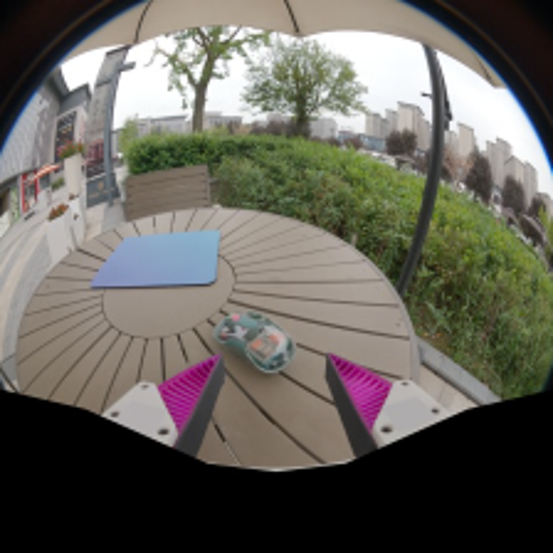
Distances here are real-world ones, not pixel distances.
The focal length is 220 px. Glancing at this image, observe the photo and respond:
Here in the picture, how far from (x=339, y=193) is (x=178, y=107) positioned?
491.5 centimetres

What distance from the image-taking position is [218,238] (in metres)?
0.47

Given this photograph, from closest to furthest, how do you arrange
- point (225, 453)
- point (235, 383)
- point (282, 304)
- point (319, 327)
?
point (225, 453) < point (235, 383) < point (319, 327) < point (282, 304)

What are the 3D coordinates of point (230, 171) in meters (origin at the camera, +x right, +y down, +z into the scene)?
(-0.606, -1.373, 2.576)

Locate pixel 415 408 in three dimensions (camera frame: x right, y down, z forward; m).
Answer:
(0.064, 0.061, 0.069)

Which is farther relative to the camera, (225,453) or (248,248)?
(248,248)

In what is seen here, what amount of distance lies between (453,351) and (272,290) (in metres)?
1.51

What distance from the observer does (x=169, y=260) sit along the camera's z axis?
38.2 centimetres

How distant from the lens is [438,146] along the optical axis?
446mm

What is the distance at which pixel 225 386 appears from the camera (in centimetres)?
20.1

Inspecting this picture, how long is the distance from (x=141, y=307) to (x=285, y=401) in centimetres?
24.1

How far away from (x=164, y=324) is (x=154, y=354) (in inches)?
1.99

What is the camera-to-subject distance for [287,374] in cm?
21.8

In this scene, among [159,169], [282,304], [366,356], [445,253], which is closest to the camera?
[366,356]

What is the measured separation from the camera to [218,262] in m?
0.39

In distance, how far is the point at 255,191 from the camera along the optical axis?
2.38 meters

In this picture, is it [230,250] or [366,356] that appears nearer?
[366,356]

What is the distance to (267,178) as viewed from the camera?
2440 mm

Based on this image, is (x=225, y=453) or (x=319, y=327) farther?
(x=319, y=327)

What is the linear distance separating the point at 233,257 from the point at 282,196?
84.37 inches

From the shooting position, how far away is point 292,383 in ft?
0.69

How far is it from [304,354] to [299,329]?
0.130ft

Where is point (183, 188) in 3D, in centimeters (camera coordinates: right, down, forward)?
(-50.2, -47.0, 102.6)
